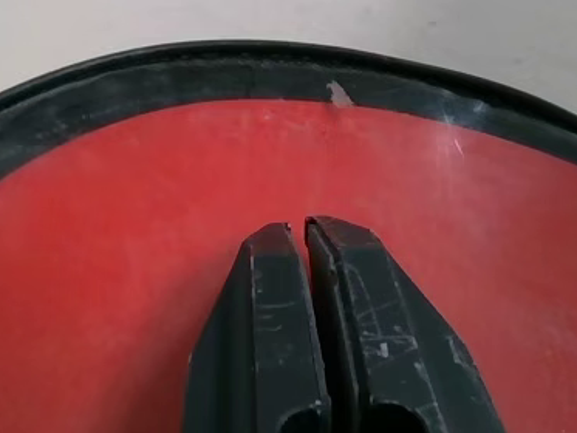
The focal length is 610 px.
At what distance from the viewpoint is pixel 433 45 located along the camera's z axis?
180 millimetres

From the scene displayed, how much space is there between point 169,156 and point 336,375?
2.76 inches

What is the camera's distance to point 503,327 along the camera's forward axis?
0.113 m

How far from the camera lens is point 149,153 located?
12.4 cm

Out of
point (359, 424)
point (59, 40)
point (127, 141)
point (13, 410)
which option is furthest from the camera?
point (59, 40)

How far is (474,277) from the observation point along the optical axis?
11.9cm

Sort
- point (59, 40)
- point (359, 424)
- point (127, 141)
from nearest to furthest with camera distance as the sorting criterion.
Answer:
point (359, 424) → point (127, 141) → point (59, 40)

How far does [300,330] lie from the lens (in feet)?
0.228

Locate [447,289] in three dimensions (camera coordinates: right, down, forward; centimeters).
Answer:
(2.9, 1.3, 11.7)

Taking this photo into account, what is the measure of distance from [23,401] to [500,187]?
0.102 meters

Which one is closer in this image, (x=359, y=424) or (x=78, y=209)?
(x=359, y=424)

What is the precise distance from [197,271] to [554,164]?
0.086 m

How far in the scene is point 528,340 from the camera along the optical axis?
0.112m

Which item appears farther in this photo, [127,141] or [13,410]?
[127,141]

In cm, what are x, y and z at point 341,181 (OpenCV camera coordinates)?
(1.1, -0.7, 13.0)

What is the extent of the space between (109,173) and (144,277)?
2.5cm

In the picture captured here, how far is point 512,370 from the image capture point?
0.108 metres

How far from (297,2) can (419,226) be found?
97mm

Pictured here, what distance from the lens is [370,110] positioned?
0.144 m

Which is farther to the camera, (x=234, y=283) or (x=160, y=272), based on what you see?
(x=160, y=272)

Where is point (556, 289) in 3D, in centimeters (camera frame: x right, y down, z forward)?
(5.0, 1.4, 12.0)

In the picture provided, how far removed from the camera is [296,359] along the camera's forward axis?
0.216 feet

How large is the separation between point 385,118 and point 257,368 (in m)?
0.092
